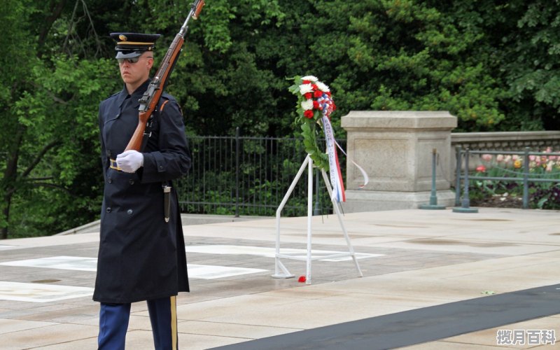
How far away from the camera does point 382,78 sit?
29188mm

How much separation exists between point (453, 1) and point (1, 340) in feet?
75.9

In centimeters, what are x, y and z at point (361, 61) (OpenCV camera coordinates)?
(218, -304, 2816)

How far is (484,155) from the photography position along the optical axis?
20.8 meters

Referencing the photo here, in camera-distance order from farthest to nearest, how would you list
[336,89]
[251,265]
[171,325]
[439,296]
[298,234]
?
[336,89] → [298,234] → [251,265] → [439,296] → [171,325]

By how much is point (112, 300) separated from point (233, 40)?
25210mm

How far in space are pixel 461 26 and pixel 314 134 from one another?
1865cm

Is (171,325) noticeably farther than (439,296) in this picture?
No

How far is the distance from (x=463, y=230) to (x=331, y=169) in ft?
18.3

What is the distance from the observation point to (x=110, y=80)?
92.9 ft

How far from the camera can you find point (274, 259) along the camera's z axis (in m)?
11.9

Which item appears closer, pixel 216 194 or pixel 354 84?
pixel 216 194

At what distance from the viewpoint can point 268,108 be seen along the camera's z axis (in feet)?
103

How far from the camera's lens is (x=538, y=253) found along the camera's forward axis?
12414 millimetres

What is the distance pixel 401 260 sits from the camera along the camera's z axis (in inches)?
460

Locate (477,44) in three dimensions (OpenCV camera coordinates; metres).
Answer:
(5.36, -3.54, 28.56)

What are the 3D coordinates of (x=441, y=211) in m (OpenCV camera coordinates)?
(2.90, 0.65, 18.95)

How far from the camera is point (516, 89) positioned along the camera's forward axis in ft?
87.6

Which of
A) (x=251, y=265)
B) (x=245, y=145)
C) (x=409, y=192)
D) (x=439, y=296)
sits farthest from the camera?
(x=245, y=145)

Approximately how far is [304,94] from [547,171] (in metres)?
10.5

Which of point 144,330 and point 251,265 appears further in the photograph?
point 251,265

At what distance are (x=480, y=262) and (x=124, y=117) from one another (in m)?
6.60

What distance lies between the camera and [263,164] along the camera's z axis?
2866 cm
